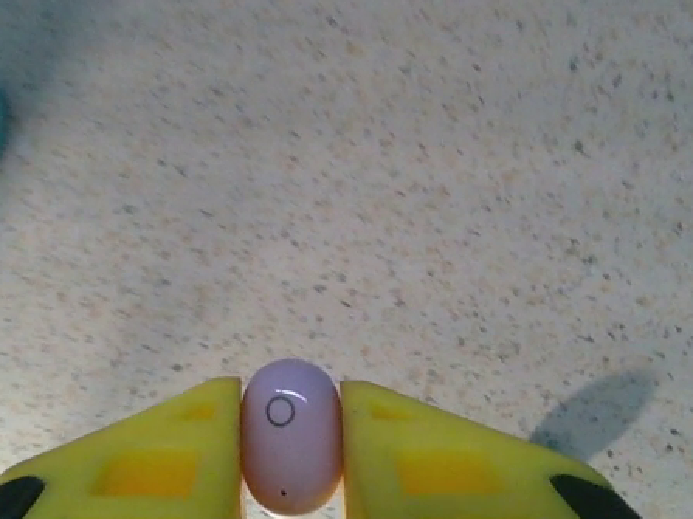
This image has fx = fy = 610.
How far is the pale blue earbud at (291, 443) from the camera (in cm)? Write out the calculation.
Physical size ≈ 2.1 cm
Endpoints: (291, 358), (291, 516)
Size in pixels = 516 − 358 = 158 px
Distance = focal length × physical size / size in pixels = 610 × 2.1 / 158 = 8.1 cm
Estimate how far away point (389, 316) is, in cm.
23.2
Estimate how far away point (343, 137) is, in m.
0.25
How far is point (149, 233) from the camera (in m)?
0.27
